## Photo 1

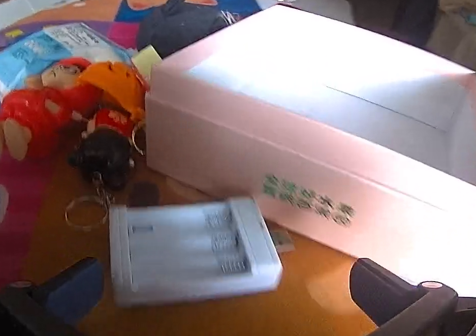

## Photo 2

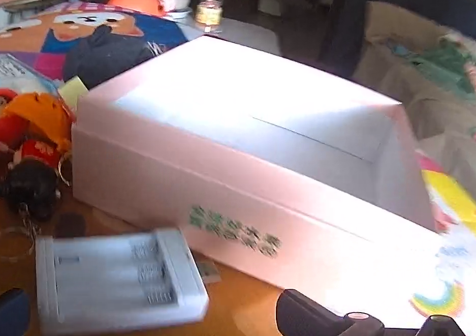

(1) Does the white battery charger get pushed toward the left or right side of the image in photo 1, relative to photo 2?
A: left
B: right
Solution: B: right
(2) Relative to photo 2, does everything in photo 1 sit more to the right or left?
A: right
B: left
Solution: A: right
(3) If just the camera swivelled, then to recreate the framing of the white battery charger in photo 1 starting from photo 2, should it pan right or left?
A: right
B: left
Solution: B: left
